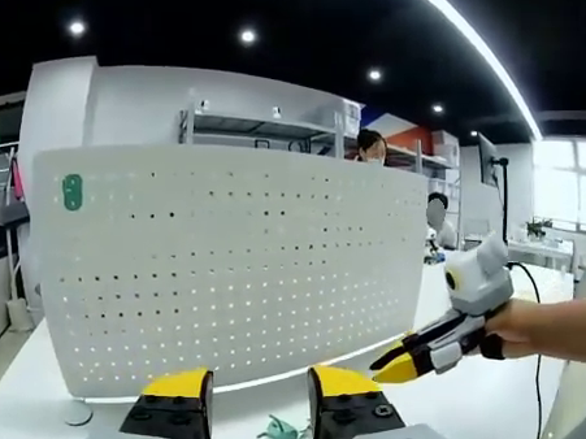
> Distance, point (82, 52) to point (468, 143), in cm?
That's roughly 676.7 centimeters.
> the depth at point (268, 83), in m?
That's 3.025 meters.
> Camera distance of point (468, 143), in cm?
The depth is 499.7 centimeters.
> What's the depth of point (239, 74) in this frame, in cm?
Around 284.3 centimeters.
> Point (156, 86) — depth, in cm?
237.3 centimeters or so.
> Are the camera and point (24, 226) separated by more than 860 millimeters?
yes
